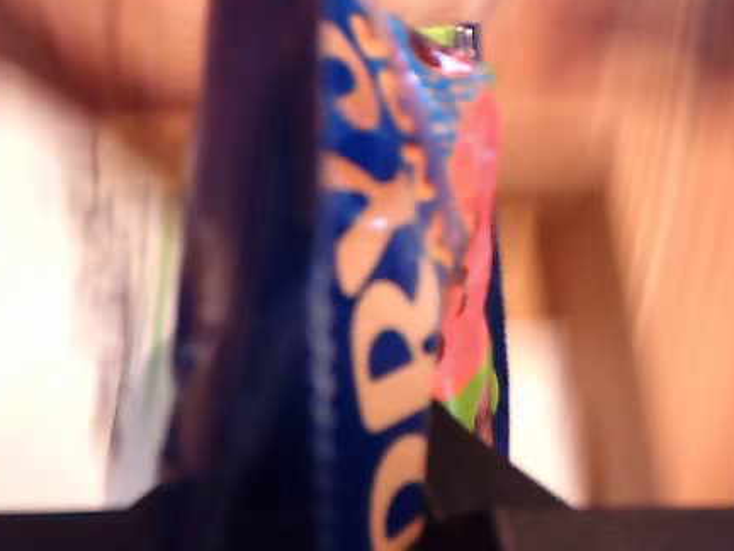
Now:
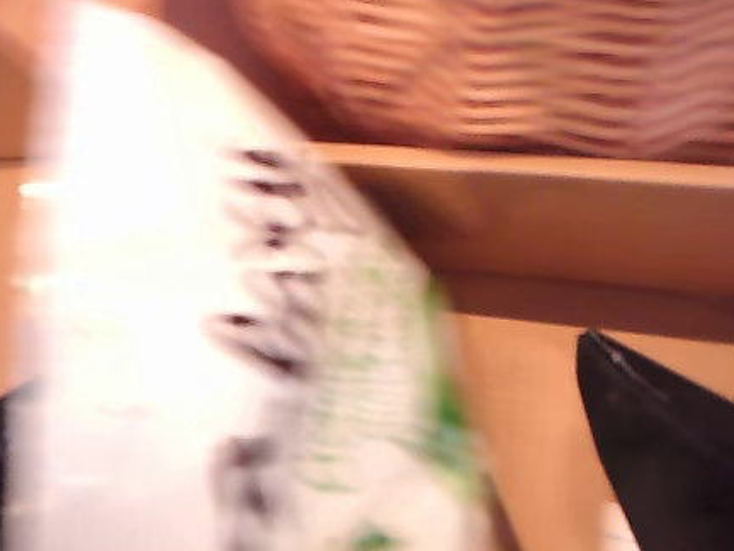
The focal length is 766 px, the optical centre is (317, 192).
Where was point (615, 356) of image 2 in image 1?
on the gripper
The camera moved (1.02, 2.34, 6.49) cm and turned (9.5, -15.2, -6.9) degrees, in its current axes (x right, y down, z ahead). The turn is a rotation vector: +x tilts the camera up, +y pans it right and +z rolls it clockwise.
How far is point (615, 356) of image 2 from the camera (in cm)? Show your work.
Same point in image 1: it moves with the camera, so can't triangulate
Depth by eye ≈ 11.8 cm
